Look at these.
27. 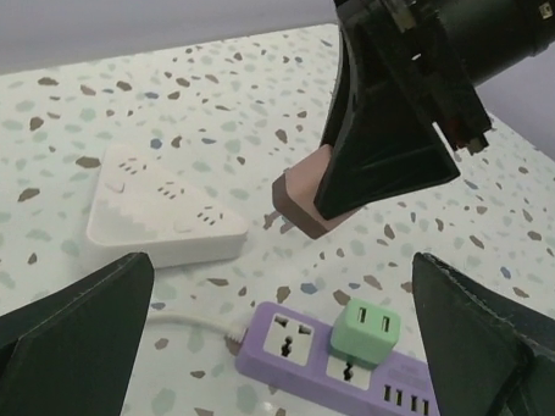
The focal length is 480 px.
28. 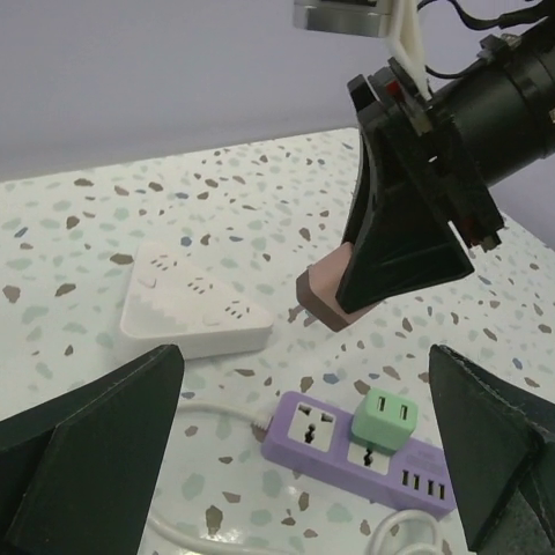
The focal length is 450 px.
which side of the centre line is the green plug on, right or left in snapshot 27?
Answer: right
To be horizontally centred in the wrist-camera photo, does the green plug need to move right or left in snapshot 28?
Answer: left
